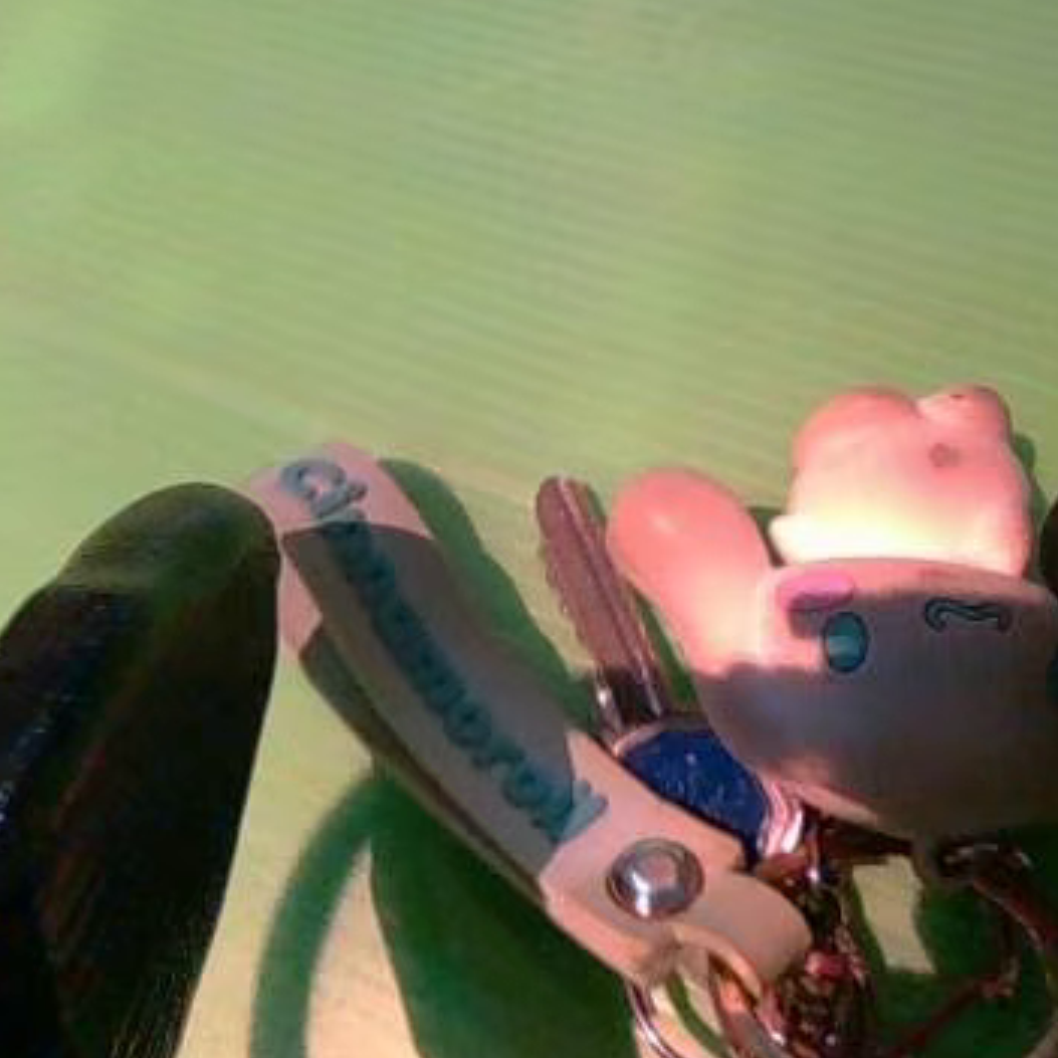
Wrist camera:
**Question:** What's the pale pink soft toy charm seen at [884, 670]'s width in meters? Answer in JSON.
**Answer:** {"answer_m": 0.028}

